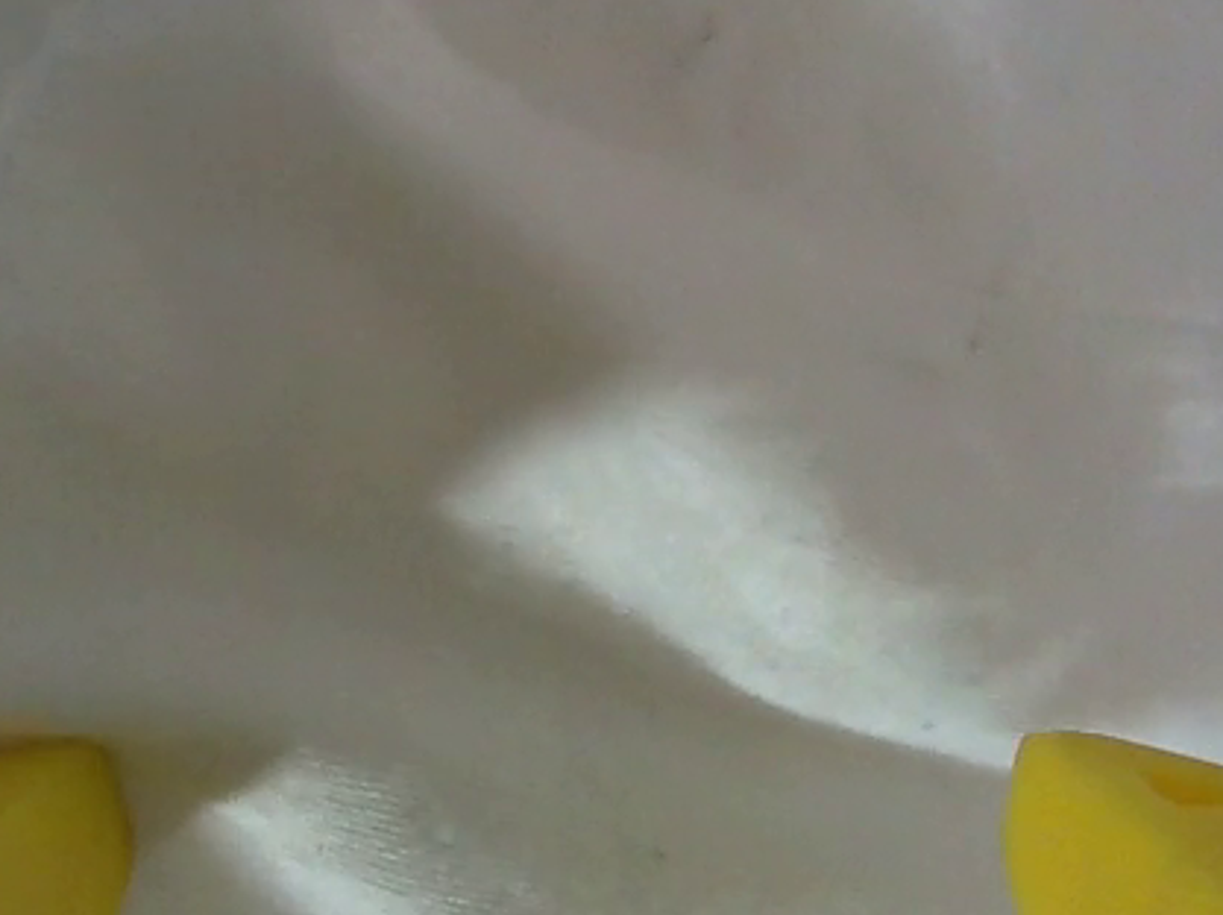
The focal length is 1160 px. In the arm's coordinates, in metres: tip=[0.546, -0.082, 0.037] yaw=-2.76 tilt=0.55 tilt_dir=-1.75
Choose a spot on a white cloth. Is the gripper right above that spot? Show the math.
White cloth: pixel (661, 297)
Going straight down, the gripper lands at: (519, 754)
Gap right in the picture ≈ 0.013 m
Gap up in the picture ≈ 0.041 m
Picture right, in the arm's axes = (cos(yaw), sin(yaw)) = (cos(-2.76), sin(-2.76)) = (-0.928, -0.372)
Picture up, in the arm's axes = (-sin(yaw), cos(yaw)) = (0.372, -0.928)
Move = gap right × picture right + gap up × picture up = 0.013 × (-0.928, -0.372) + 0.041 × (0.372, -0.928) = (0.003, -0.043) m
New position = tip + move = (0.546, -0.082) + (0.003, -0.043) = (0.549, -0.125) m
Distance to move = √(0.003² + (-0.043)²) = 0.043 m
Lined up (within 0.02 m)? 0.043 ≥ 0.02, so no
